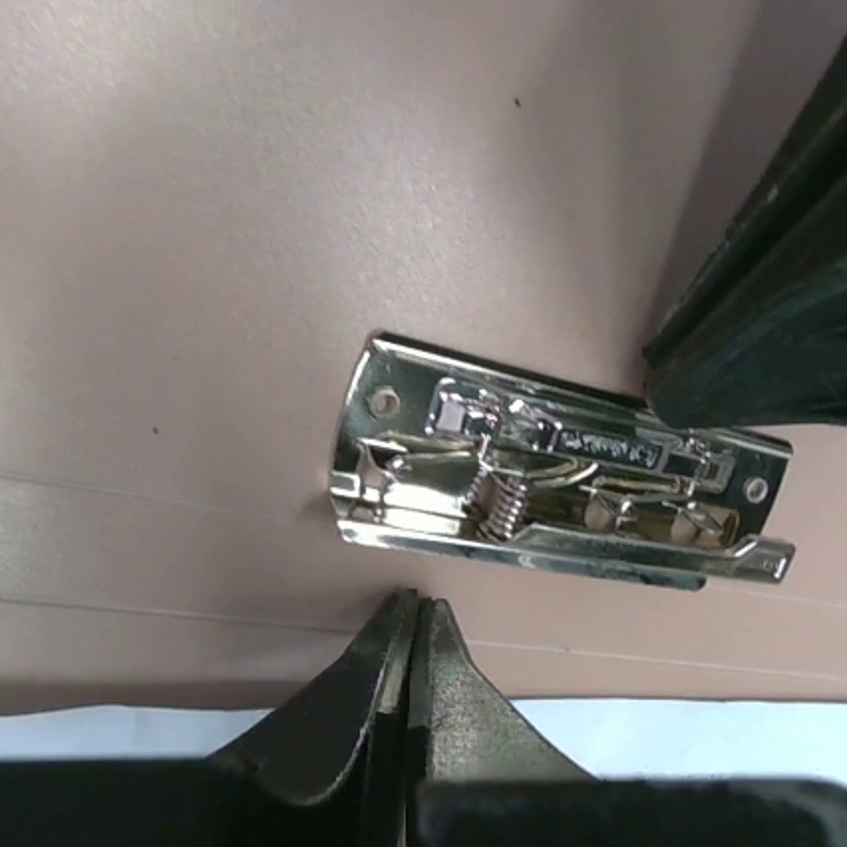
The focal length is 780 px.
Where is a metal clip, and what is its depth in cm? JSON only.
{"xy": [472, 458], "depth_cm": 14.3}
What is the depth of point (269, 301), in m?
0.12
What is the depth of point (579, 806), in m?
0.03
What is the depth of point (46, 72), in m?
0.10
